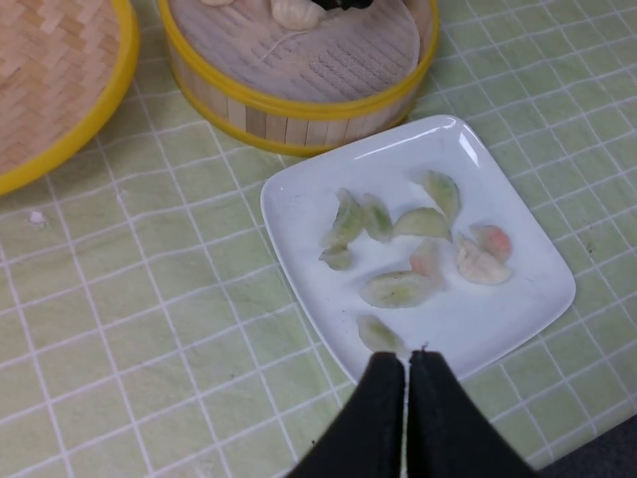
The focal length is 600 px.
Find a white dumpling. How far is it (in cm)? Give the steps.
Location: (482, 269)
Endpoints: (456, 251), (500, 283)
Apparent size = √((500 - 456)² + (283 - 251)²) = 54 px
Real size ≈ 4.8 cm
Distance = focal length × real size / apparent size = 600 × 4.8 / 54 = 53.3 cm
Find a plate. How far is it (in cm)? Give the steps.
Location: (476, 320)
Endpoints: (347, 144), (483, 366)
Apparent size = √((483 - 347)² + (366 - 144)²) = 260 px
Real size ≈ 23.6 cm
Distance = focal length × real size / apparent size = 600 × 23.6 / 260 = 54.5 cm
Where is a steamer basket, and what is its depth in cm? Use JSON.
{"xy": [294, 128], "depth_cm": 53.1}
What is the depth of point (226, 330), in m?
0.48
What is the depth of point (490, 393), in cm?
51.1
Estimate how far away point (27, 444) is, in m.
0.42
